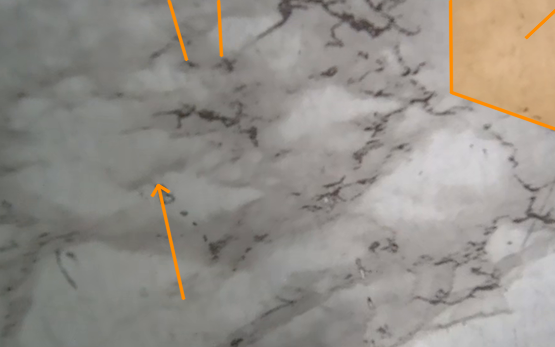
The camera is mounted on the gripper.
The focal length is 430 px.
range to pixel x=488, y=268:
11.9 cm
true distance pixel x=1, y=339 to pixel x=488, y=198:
12.3 cm
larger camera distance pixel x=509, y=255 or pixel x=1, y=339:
pixel x=509, y=255
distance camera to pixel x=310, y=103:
10.3 cm
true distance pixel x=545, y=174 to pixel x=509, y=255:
2.4 cm
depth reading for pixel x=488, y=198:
11.8 cm
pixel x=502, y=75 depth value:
11.7 cm
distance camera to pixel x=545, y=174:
12.2 cm
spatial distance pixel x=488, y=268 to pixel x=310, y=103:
6.8 cm
